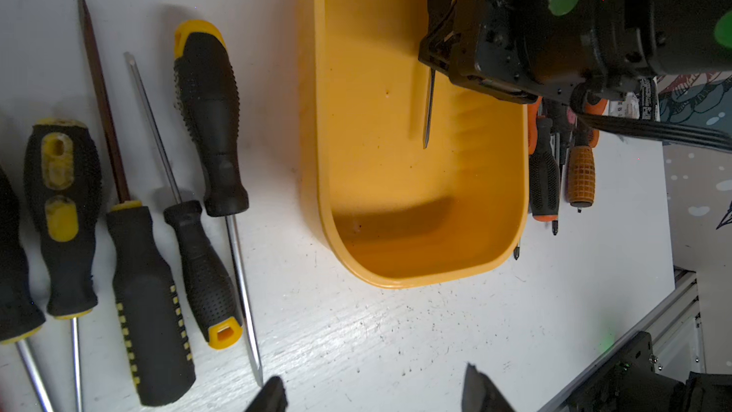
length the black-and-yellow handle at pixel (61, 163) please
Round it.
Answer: 0.08 meters.
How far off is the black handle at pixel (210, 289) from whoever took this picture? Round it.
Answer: 0.17 meters.
